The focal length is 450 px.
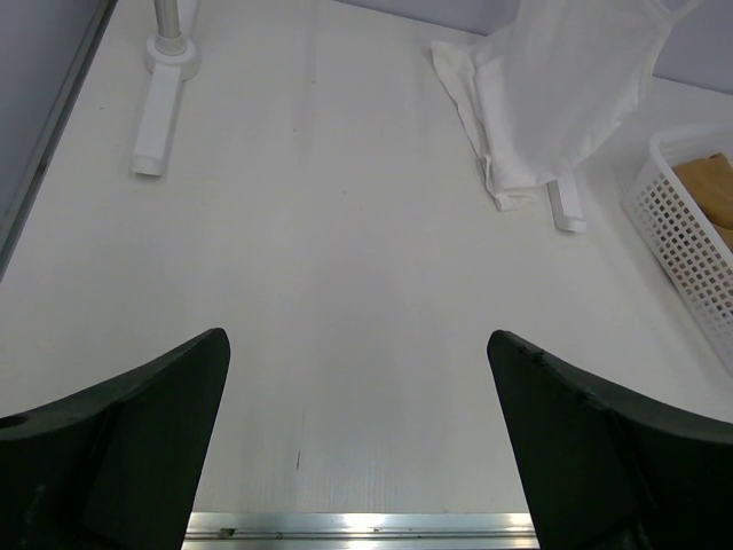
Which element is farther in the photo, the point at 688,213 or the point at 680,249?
the point at 680,249

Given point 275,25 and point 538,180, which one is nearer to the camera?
point 538,180

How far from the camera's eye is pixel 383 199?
542 millimetres

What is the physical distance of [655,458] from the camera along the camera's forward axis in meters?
0.066

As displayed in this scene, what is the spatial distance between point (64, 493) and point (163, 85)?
553mm

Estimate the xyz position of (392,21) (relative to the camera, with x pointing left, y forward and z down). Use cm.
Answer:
(-3.8, 69.7, -40.6)

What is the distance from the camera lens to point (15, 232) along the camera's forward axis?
17.02 inches

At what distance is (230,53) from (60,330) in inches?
16.04

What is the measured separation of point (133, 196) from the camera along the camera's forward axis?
47.0cm

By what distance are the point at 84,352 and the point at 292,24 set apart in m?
0.519

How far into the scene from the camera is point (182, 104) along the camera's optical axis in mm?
536

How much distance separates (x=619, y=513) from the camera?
0.246ft

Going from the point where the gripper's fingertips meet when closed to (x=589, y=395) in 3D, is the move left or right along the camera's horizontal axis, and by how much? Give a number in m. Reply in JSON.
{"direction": "right", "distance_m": 0.046}

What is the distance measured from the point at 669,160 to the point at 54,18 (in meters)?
0.793

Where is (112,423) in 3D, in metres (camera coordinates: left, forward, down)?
(0.046, 0.080, 0.026)

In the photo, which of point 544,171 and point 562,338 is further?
point 544,171

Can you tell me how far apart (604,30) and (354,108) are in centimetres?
30.0

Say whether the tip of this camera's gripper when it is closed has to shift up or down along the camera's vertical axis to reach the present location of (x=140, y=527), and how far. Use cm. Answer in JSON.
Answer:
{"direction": "down", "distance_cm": 3.2}

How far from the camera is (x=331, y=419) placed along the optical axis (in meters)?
0.418

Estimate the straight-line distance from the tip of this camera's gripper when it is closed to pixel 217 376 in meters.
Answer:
0.047

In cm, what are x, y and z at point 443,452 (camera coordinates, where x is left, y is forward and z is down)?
(-7.3, 43.0, 16.7)

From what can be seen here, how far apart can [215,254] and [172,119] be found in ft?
0.581

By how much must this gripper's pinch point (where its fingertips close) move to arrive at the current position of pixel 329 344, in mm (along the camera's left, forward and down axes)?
(37, 300, 46)

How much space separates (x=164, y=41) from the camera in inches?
20.32

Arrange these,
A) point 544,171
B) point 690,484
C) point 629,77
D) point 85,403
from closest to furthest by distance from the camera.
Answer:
1. point 690,484
2. point 85,403
3. point 629,77
4. point 544,171

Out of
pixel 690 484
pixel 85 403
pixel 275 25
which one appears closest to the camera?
pixel 690 484

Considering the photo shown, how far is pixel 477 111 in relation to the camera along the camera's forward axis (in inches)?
24.93
